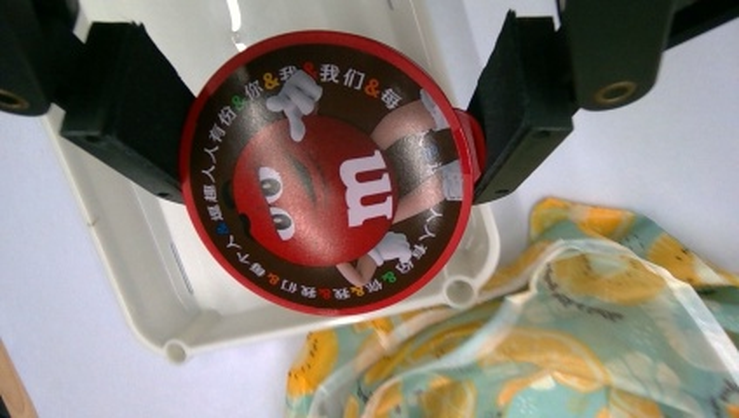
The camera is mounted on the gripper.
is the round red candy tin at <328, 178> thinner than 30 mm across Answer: No.
